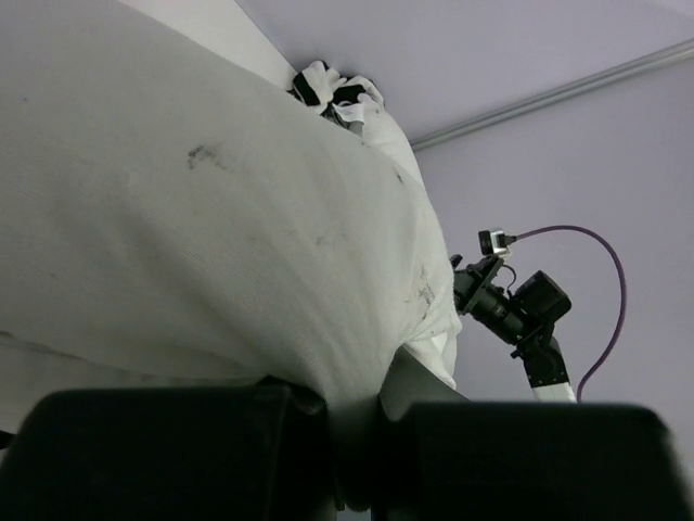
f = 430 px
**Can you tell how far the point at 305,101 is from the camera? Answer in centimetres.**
87.4 centimeters.

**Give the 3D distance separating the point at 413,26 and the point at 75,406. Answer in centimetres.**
102.1 centimeters.

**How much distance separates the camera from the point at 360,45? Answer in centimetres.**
93.8 centimeters.

